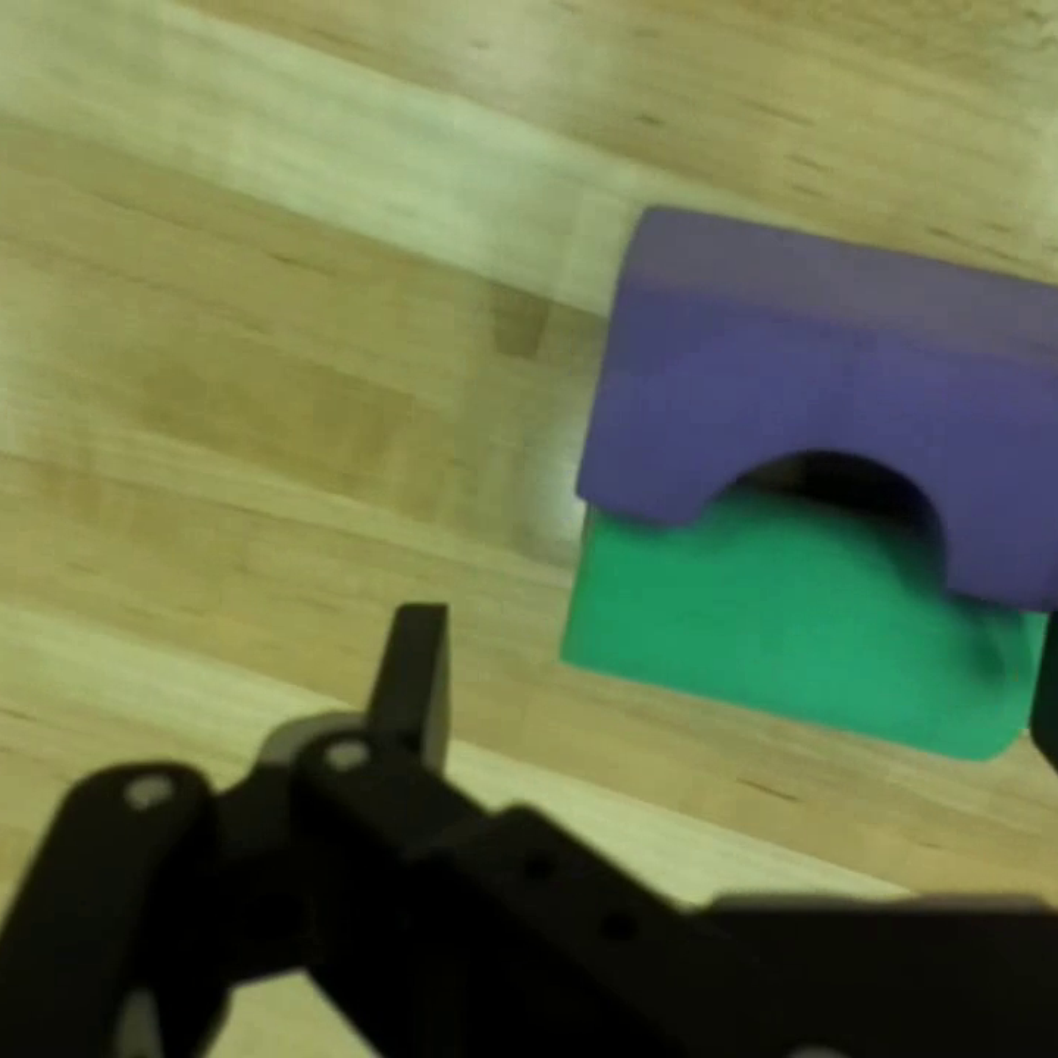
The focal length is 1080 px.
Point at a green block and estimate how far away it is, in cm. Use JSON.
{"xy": [773, 607], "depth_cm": 16.5}
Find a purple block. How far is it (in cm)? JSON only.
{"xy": [800, 343], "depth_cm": 13.9}
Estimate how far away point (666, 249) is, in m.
0.152
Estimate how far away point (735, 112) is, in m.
0.164
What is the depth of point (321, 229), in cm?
18.3
